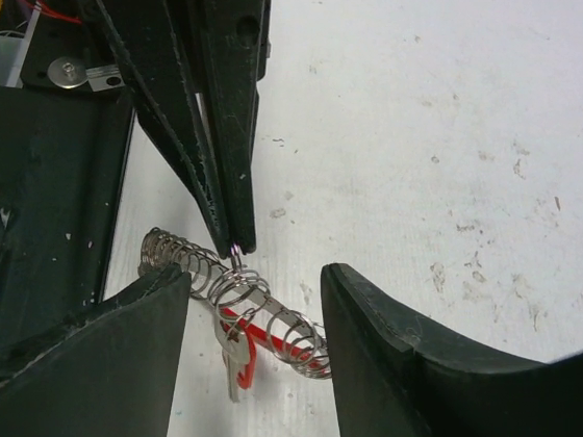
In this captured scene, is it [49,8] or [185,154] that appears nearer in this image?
[185,154]

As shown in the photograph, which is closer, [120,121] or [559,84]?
[120,121]

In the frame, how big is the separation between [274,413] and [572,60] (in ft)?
1.507

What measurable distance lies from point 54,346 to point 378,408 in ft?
0.191

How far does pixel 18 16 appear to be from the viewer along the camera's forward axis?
337 millimetres

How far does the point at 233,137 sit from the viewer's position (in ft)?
0.502

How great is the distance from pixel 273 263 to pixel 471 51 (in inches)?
12.00

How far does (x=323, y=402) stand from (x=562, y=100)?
1.221 feet

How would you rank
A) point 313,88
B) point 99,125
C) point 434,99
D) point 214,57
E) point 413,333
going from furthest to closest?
1. point 434,99
2. point 313,88
3. point 99,125
4. point 214,57
5. point 413,333

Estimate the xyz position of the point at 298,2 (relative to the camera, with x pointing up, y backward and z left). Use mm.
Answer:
(203, -423, -6)

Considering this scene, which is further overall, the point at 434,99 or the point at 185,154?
the point at 434,99

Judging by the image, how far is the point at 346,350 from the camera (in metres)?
0.110

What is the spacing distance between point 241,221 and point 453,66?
13.74 inches

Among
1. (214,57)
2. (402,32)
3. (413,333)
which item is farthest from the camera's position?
(402,32)

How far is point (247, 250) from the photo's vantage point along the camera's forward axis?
17.1 centimetres

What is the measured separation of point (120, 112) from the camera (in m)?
0.326

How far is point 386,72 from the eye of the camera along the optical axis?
409 millimetres

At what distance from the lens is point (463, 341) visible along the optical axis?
0.275 ft

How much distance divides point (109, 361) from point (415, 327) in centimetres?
5.7

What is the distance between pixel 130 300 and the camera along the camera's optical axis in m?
0.103

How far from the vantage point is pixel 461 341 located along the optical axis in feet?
0.272

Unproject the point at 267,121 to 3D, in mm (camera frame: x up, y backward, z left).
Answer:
(76, -355, 20)

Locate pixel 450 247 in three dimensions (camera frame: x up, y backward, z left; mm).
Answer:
(-21, -344, -117)
